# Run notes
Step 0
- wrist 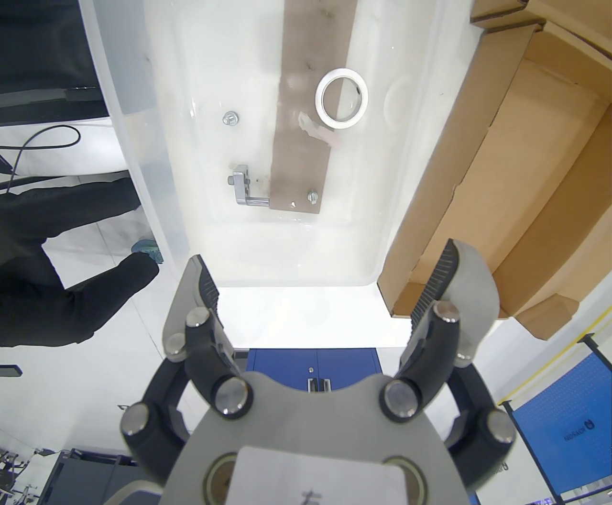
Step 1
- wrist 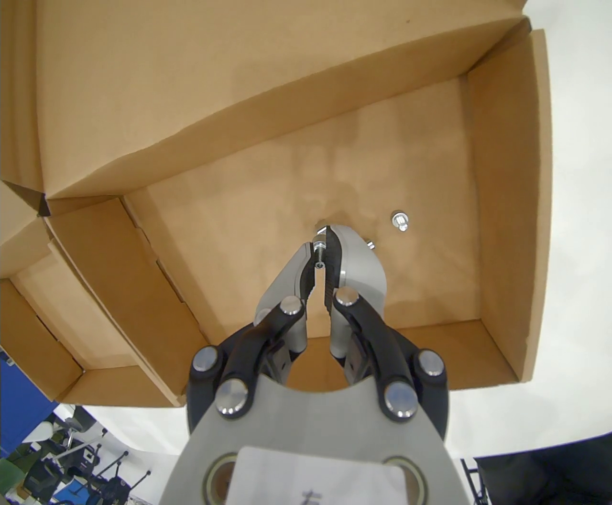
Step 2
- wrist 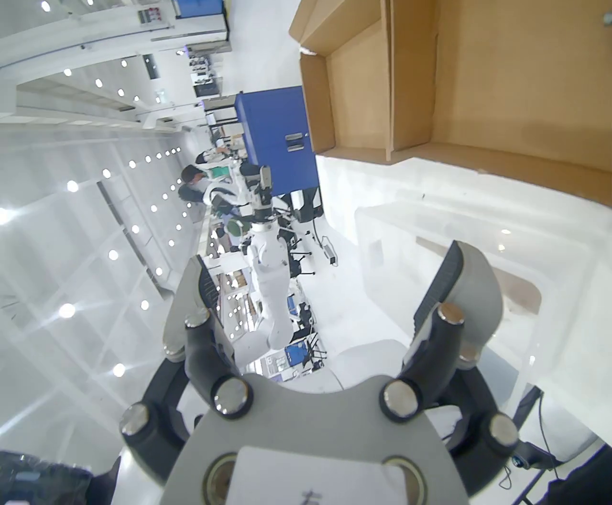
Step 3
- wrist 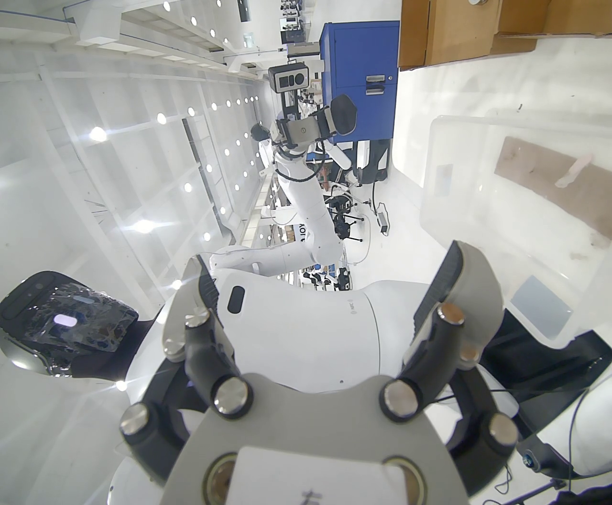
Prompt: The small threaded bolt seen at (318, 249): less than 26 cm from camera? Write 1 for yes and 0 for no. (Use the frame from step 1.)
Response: 1

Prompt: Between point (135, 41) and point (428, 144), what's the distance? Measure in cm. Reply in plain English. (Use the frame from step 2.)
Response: The distance is about 606.7 cm.

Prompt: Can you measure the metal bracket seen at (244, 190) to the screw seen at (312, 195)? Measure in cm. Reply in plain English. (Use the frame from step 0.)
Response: Around 7.8 cm.

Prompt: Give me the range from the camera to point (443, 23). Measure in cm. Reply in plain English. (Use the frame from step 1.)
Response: 8.7 cm.

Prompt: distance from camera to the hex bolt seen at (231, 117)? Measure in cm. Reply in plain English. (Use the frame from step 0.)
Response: 20.9 cm from the camera.

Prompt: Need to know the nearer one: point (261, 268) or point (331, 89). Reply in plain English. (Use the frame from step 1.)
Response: Point (331, 89) is the nearer one.

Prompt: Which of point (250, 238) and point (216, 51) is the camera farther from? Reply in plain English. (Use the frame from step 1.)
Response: Farther: point (250, 238)

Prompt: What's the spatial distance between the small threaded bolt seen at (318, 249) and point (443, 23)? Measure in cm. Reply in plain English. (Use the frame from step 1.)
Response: Roughly 11.3 cm in a straight line.

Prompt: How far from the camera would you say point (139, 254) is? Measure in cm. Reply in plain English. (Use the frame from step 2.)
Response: 518.8 cm.

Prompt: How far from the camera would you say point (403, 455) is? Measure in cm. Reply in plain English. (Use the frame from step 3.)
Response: Roughly 4.9 cm.

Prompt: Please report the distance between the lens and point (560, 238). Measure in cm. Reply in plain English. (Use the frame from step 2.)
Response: About 22.5 cm from the camera.

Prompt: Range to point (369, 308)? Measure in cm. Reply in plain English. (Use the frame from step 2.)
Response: Approximately 225.0 cm.

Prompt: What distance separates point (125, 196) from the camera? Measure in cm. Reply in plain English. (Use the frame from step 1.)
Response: It's 21.5 cm away.

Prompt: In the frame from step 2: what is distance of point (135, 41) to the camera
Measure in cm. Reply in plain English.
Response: About 379.7 cm from the camera.

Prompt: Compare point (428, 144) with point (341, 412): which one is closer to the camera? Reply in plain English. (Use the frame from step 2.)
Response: Should be point (341, 412).

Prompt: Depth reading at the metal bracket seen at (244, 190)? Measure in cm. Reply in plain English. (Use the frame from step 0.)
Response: It's about 23.5 cm away.

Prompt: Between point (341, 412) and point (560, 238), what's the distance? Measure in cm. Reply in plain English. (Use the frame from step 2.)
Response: About 30.3 cm.

